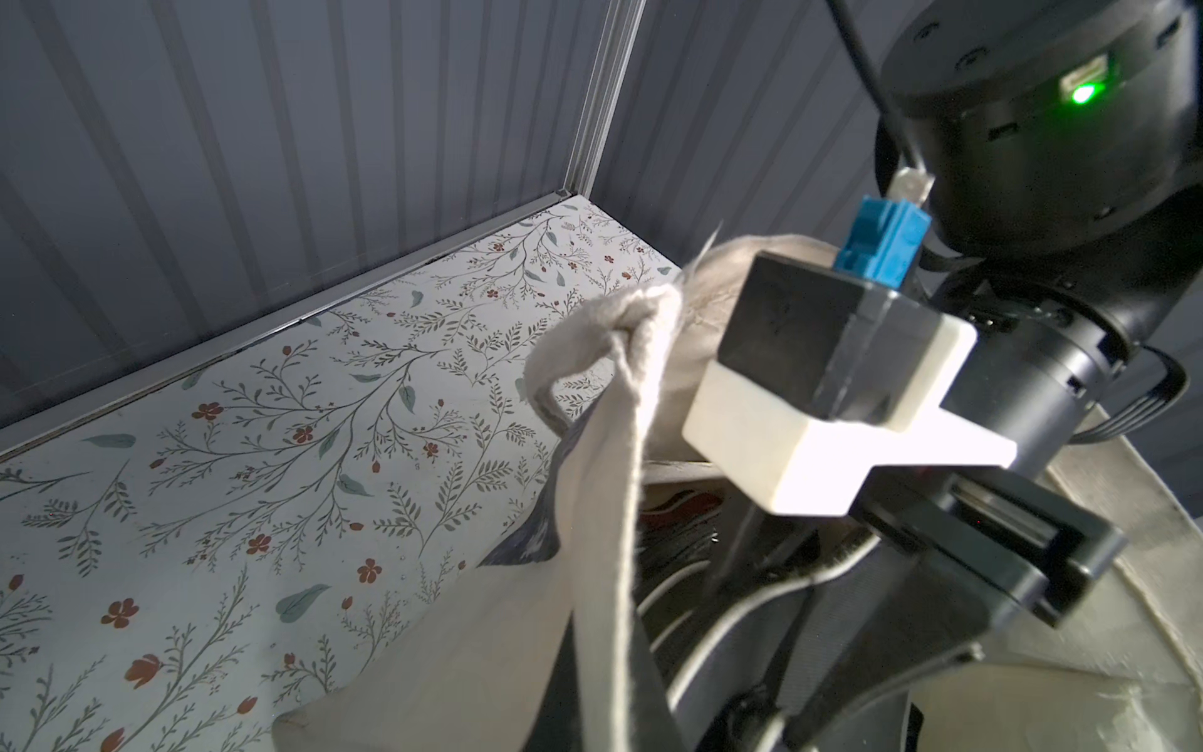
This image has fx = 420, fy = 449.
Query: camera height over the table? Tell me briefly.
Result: It's 38.7 cm up.
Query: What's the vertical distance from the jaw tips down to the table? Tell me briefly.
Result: I'd estimate 28.6 cm.
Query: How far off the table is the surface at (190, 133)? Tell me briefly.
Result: Its height is 16.7 cm.
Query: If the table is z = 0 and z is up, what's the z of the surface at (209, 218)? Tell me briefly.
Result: It's 10.4 cm up.
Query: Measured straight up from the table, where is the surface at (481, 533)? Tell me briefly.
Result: Its height is 0.0 cm.
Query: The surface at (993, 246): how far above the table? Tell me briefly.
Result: Its height is 35.3 cm.
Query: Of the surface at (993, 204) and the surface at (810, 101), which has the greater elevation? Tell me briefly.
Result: The surface at (993, 204) is higher.
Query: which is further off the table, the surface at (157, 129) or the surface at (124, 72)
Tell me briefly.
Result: It's the surface at (124, 72).
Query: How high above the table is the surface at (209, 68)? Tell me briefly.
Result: It's 20.6 cm up.
